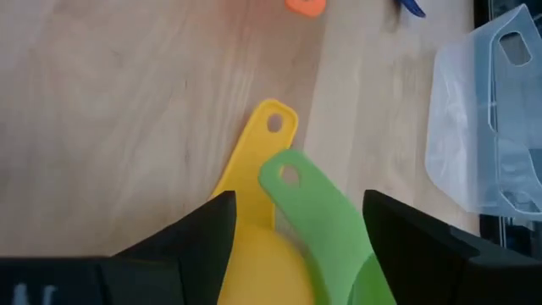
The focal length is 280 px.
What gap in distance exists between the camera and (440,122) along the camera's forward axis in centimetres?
30.0

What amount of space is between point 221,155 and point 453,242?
10.4 cm

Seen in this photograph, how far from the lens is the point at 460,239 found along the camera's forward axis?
6.6 centimetres

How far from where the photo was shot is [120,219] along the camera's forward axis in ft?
0.360

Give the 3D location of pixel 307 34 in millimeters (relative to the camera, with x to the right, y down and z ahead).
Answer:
(25, -84, 192)

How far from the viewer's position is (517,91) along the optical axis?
1.114ft

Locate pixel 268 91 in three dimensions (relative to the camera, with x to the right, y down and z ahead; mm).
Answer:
(-2, -38, 164)

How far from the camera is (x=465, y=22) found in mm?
403

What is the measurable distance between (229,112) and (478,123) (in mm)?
375

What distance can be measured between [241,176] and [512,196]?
347 mm

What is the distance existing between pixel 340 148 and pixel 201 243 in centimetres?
14.6

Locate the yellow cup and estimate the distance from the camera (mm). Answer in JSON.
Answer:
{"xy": [254, 169], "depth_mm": 145}

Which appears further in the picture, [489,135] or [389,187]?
[489,135]

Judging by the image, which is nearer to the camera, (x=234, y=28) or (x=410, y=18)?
(x=234, y=28)

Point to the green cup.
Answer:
[318,207]

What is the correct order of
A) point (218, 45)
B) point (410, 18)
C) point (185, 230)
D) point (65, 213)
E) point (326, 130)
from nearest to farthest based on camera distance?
point (185, 230)
point (65, 213)
point (218, 45)
point (326, 130)
point (410, 18)

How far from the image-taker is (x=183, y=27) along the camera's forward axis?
0.448 ft

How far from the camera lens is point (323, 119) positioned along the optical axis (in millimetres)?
189

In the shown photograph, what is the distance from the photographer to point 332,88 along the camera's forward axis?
7.88 inches
